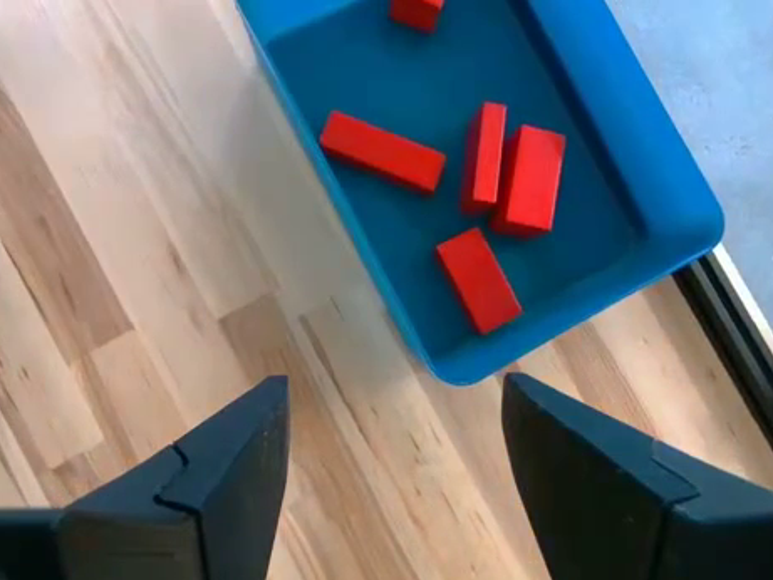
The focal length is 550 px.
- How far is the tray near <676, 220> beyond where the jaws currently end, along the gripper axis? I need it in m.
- about 0.228 m
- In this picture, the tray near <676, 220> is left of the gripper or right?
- right
